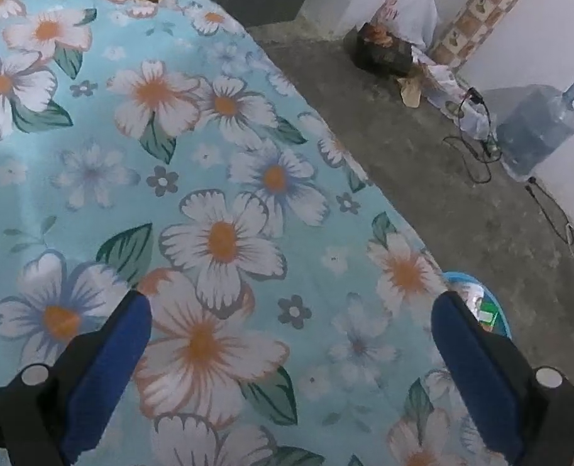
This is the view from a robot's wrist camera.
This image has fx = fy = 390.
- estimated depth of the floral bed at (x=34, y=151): 17.3 cm
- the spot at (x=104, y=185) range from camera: 18.4 cm
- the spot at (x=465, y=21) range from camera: 129.4 cm
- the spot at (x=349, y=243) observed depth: 23.1 cm
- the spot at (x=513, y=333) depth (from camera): 98.0 cm
